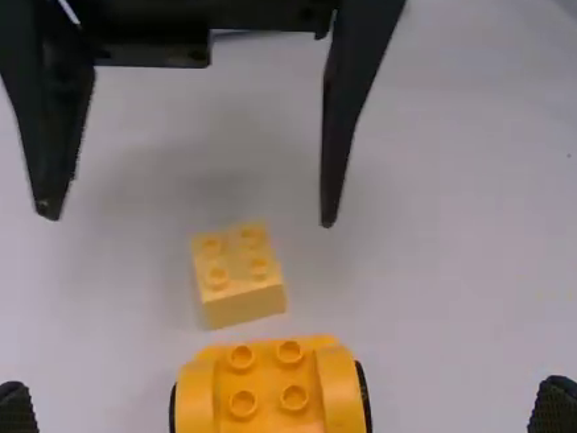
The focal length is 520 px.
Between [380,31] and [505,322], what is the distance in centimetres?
12.1

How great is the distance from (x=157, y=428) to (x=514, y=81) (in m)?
0.288

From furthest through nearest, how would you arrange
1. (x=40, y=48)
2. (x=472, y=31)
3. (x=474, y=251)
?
(x=472, y=31) → (x=474, y=251) → (x=40, y=48)

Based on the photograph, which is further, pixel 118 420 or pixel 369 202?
pixel 369 202

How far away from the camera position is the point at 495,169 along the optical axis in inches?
10.56

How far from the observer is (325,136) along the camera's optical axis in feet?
0.575

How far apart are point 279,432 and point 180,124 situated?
0.689 ft

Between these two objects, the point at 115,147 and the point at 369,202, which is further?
the point at 115,147

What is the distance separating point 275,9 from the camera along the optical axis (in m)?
0.183

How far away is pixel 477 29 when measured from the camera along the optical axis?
37.9cm

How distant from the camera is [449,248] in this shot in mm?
232

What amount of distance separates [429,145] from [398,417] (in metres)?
0.158

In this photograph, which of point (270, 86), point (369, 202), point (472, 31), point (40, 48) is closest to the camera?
point (40, 48)

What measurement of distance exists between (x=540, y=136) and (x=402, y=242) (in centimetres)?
11.5

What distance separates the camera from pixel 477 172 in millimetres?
267

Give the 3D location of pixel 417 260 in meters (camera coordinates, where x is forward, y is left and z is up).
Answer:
(0.228, -0.057, -0.019)

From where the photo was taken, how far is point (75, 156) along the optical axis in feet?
0.635

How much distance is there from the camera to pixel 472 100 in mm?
314

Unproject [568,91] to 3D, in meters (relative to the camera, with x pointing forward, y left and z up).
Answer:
(0.314, -0.170, 0.076)

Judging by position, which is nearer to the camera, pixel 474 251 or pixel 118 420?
pixel 118 420

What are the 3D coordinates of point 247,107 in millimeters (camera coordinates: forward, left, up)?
(324, 26, 68)

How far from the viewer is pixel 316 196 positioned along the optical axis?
0.860ft

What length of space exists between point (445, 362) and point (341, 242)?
0.071 m
